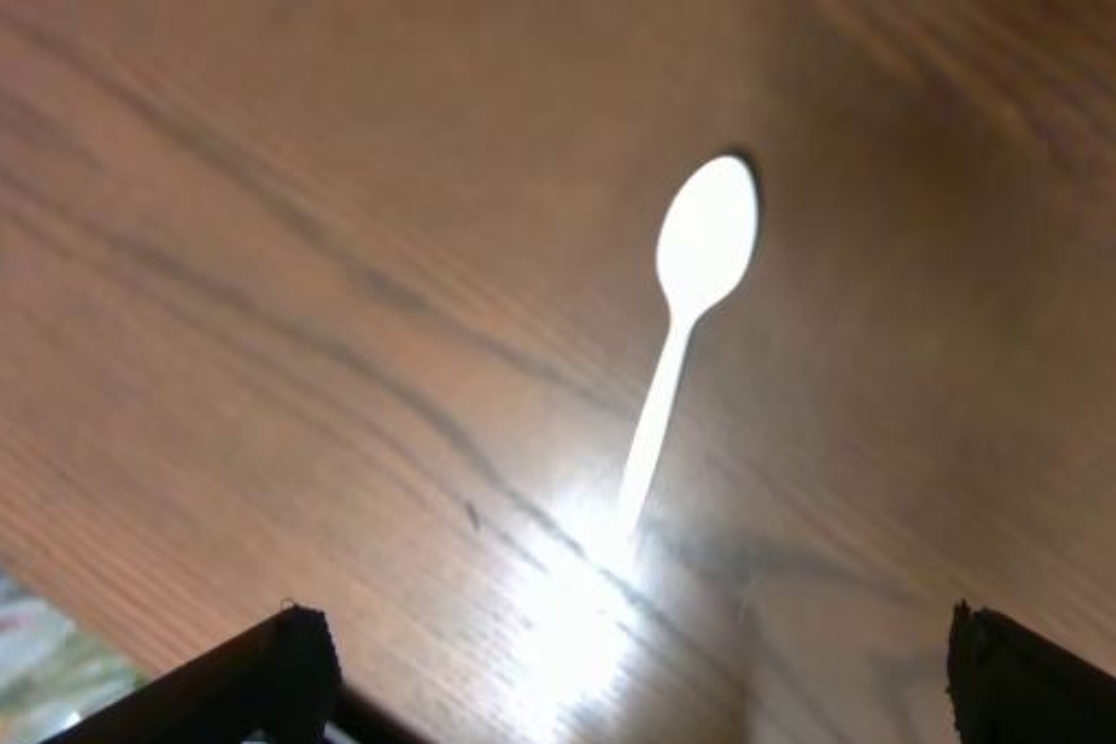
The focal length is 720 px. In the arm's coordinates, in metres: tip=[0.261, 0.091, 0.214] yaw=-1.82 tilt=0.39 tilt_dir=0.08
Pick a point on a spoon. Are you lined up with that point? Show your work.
Spoon: pixel (711, 216)
Spot straight below the gripper: (698, 427)
Gap right in the image ≈ 0.005 m
Gap up in the image ≈ 0.091 m
Image right, in the arm's axes = (cos(yaw), sin(yaw)) = (cos(-1.82), sin(-1.82)) = (-0.247, -0.969)
Image up, in the arm's axes = (-sin(yaw), cos(yaw)) = (0.969, -0.247)
Move = gap right × image right + gap up × image up = 0.005 × (-0.247, -0.969) + 0.091 × (0.969, -0.247) = (0.087, -0.027) m
Goal = tip + move = (0.261, 0.091) + (0.087, -0.027) = (0.348, 0.064) m
Length of the move = √(0.087² + (-0.027)²) = 0.091 m
Lined up (within 0.02 m)? 0.091 ≥ 0.02, so no
